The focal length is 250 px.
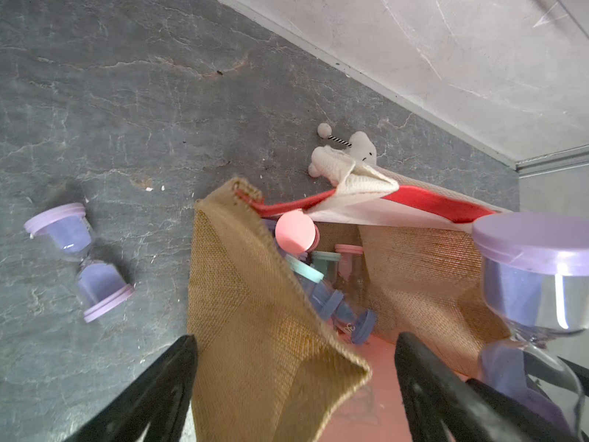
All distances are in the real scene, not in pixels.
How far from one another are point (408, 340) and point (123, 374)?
11.92 inches

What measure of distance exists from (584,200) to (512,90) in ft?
1.16

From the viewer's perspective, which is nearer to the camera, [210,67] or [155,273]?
[155,273]

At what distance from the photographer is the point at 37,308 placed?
0.793ft

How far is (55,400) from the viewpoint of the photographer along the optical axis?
0.24m

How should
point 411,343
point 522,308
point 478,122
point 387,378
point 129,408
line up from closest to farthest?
point 129,408
point 411,343
point 522,308
point 387,378
point 478,122

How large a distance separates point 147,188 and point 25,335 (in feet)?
0.55

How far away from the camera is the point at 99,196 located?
0.27m

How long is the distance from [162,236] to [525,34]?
22.14 inches

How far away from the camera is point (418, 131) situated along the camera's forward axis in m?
0.49

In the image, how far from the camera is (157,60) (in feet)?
0.98

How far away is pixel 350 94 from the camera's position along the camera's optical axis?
1.394ft

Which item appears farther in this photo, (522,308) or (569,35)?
(569,35)

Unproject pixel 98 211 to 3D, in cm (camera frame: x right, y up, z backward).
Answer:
(-21.0, 1.0, -26.6)

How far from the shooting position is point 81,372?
252 millimetres

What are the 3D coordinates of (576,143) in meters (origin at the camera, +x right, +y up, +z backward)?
(0.640, 0.164, -0.547)

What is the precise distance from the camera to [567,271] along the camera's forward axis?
98 mm

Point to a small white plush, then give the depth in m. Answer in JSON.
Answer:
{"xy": [362, 148], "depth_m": 0.378}
